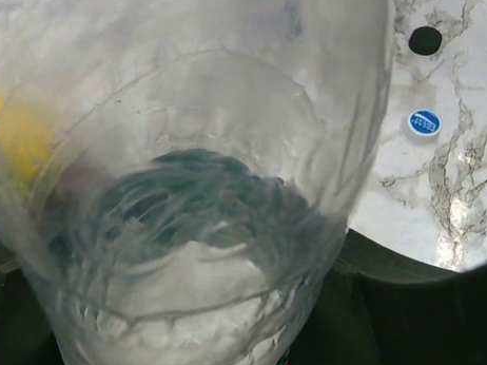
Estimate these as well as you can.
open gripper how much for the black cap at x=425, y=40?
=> 0.028 metres
